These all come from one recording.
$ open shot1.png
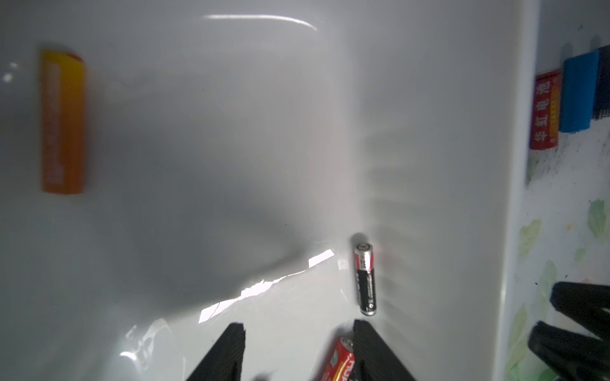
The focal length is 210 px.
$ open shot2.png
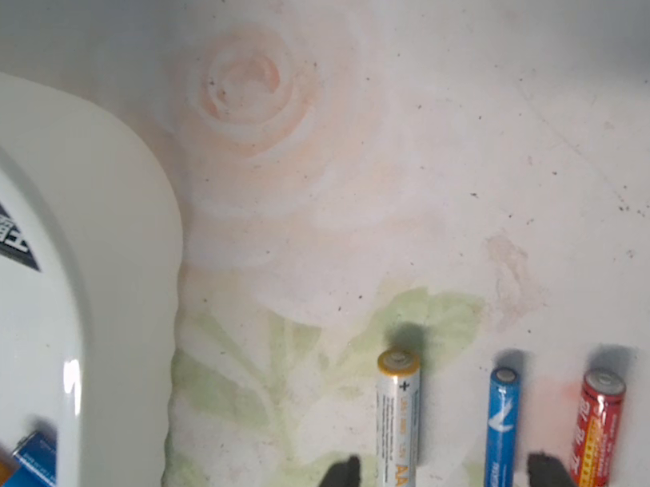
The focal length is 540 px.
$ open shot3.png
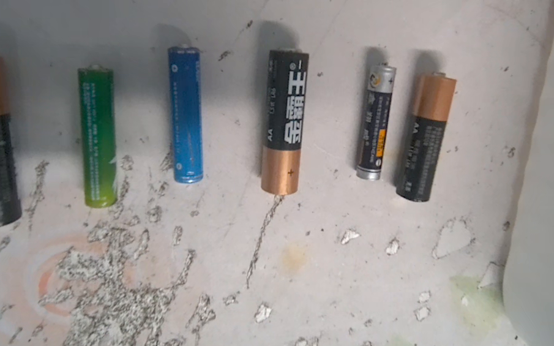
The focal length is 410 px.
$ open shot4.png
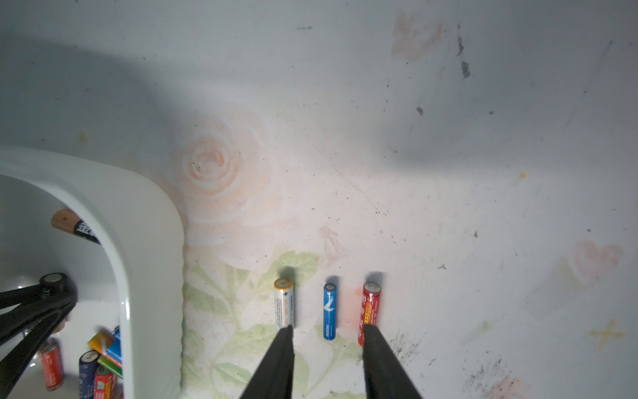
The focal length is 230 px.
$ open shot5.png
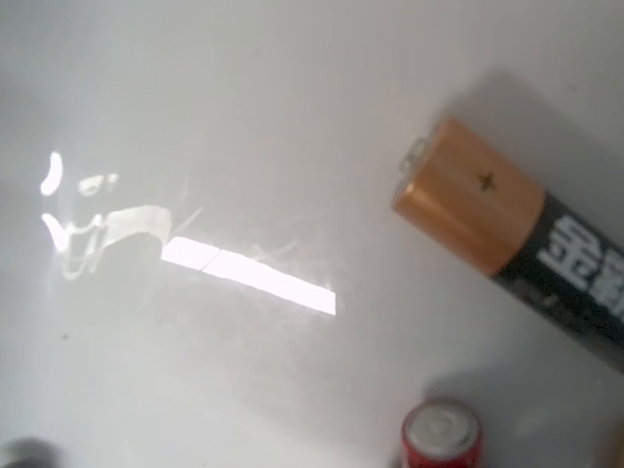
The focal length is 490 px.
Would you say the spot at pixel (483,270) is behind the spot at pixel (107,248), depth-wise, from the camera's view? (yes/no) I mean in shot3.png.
Yes.
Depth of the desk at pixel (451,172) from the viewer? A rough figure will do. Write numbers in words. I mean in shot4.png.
Six inches.
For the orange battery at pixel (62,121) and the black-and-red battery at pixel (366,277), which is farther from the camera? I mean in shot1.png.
The black-and-red battery.
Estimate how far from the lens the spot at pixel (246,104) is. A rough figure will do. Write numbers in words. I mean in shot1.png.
Four inches.
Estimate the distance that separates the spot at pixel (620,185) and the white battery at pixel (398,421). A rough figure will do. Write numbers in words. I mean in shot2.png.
Four inches.
